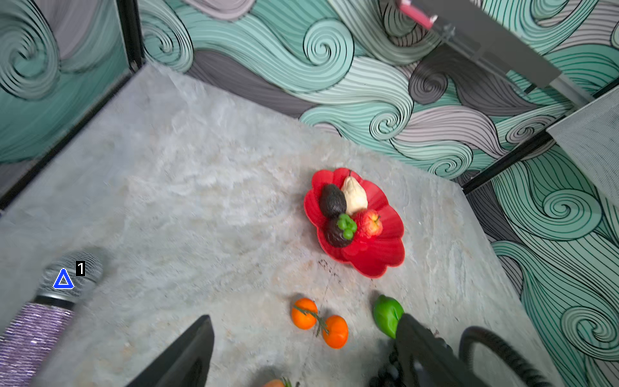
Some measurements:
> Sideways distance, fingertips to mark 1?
Left by 265 mm
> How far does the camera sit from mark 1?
240 mm
